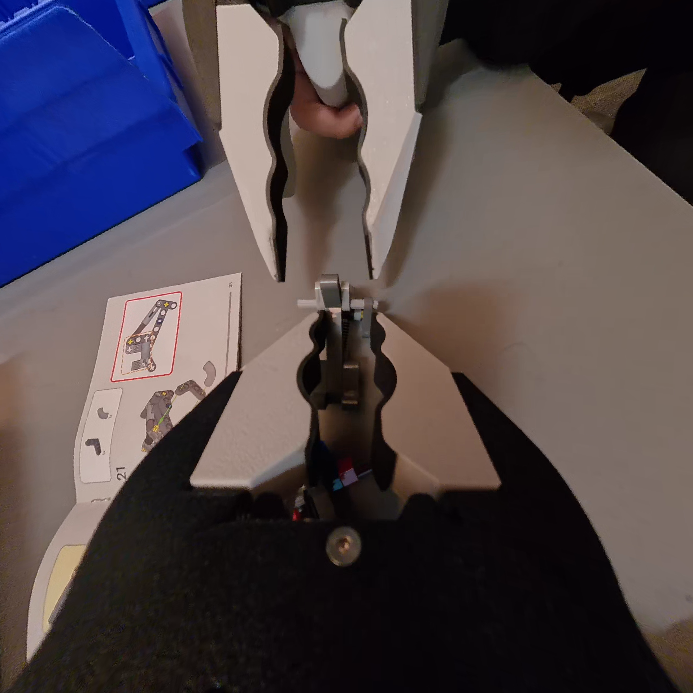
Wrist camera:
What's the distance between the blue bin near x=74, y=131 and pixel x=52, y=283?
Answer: approx. 0.120 metres
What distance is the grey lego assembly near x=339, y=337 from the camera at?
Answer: approx. 0.141 metres
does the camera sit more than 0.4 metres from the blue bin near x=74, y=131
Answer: no
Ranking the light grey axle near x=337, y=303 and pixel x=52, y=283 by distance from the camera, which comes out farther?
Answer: pixel x=52, y=283
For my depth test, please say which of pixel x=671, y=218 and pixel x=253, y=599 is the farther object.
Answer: pixel x=671, y=218
